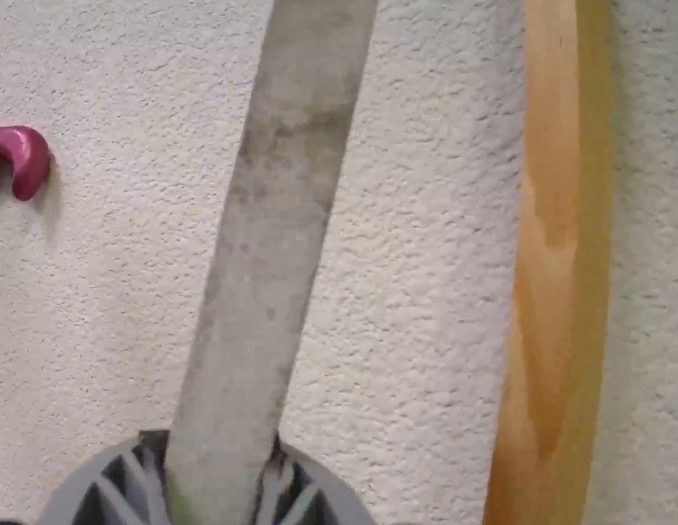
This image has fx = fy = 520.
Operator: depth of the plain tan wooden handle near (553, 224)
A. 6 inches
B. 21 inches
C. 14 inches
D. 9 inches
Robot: A
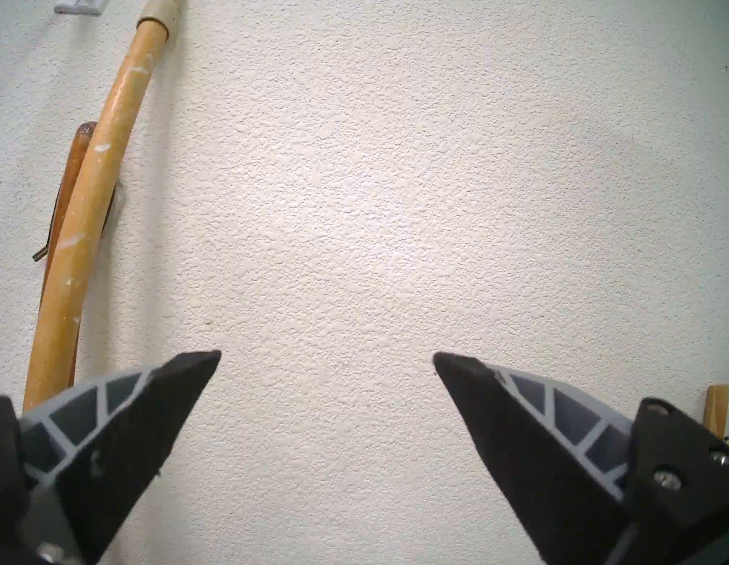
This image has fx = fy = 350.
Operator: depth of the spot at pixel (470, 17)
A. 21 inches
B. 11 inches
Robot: B
